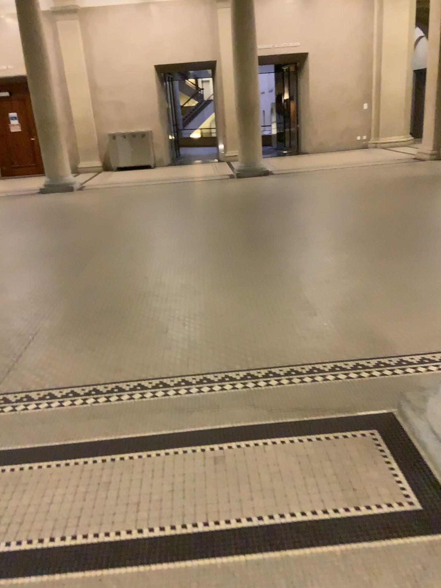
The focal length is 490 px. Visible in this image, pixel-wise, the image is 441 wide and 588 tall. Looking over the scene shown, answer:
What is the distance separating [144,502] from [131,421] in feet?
1.88

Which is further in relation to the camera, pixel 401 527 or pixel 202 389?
pixel 202 389

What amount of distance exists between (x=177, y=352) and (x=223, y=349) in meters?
0.29

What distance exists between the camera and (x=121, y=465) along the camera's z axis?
6.95ft

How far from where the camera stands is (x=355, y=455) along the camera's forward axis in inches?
81.1

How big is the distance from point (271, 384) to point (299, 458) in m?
0.61

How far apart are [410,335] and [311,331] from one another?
604mm

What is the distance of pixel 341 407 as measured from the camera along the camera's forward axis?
7.85 ft

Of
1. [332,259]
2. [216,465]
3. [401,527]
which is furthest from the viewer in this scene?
[332,259]

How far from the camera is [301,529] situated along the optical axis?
173 centimetres

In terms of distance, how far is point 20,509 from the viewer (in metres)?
1.92

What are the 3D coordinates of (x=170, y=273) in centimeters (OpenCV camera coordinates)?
(-47, -19, 457)

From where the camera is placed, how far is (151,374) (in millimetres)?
2846

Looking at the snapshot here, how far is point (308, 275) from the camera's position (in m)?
4.23

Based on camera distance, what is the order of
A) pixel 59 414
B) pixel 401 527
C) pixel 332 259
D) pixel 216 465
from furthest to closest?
pixel 332 259, pixel 59 414, pixel 216 465, pixel 401 527

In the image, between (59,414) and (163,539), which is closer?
(163,539)

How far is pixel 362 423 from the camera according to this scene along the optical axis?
2256 mm

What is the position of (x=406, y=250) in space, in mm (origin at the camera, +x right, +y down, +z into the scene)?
(1741, -410, 4618)

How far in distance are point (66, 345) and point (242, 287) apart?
58.9 inches

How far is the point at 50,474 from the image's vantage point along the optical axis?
2091 mm

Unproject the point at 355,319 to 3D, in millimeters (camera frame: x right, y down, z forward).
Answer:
(908, 173, 3323)

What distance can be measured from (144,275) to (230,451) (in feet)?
8.72
